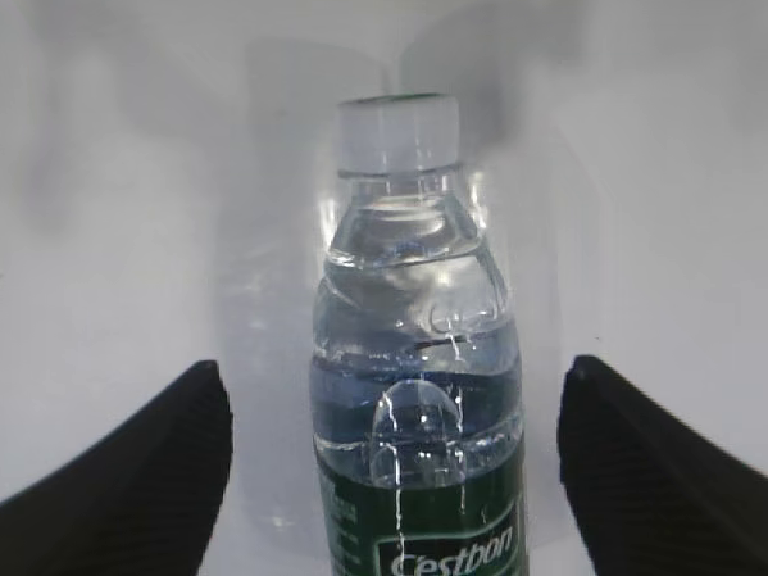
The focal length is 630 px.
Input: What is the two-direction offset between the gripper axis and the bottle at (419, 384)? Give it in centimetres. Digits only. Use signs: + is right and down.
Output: [0.8, 2.2]
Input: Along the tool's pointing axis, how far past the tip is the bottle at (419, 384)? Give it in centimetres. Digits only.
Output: 2.7
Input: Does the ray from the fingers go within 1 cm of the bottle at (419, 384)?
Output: no
